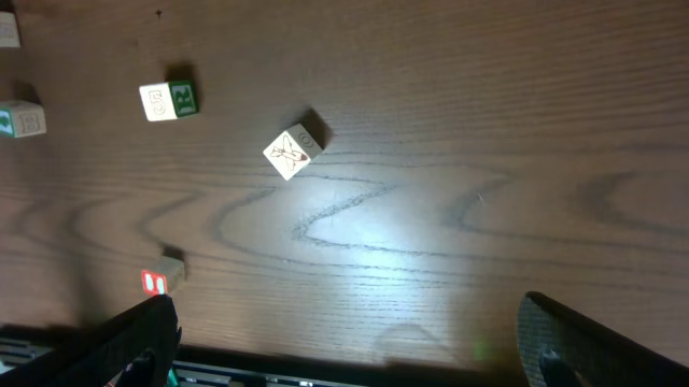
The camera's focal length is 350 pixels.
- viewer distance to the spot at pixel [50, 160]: 389 mm
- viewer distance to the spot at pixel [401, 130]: 272 mm
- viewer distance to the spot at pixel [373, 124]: 276 mm
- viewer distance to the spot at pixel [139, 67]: 316 mm
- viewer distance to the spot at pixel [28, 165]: 401 mm
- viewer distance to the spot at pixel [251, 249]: 354 mm
